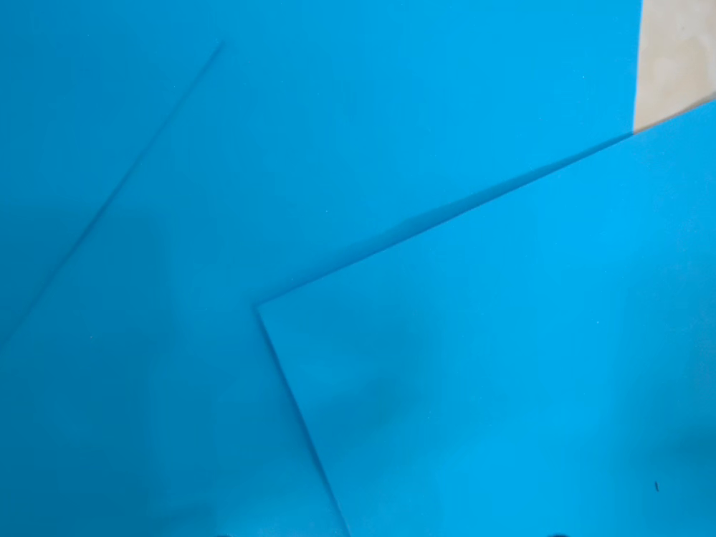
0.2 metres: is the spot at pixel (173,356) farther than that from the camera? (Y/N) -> N
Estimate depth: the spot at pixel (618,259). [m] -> 0.152 metres
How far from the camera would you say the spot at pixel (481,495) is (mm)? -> 133 millimetres
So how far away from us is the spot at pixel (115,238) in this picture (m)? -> 0.104 metres
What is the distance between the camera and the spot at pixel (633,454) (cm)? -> 15.4 centimetres
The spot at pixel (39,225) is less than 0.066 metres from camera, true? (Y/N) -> N
